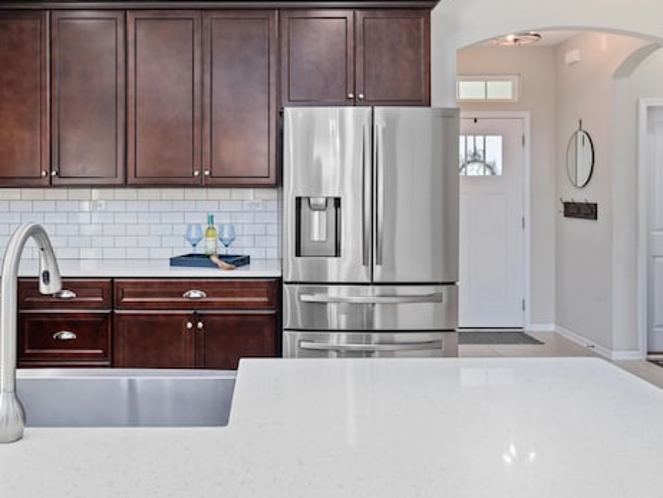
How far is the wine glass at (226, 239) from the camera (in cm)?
402.1
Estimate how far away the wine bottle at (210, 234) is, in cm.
398.2
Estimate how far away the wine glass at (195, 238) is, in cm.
393.6
